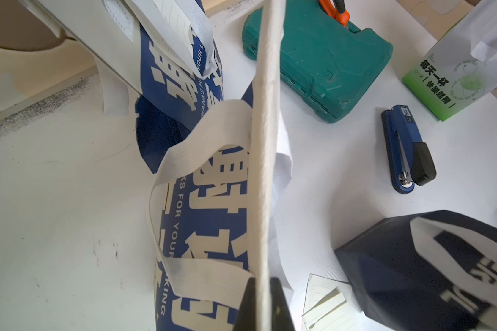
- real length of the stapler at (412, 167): 14.5 centimetres.
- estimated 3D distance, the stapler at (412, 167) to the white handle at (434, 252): 15.6 centimetres.
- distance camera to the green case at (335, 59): 35.1 centimetres.
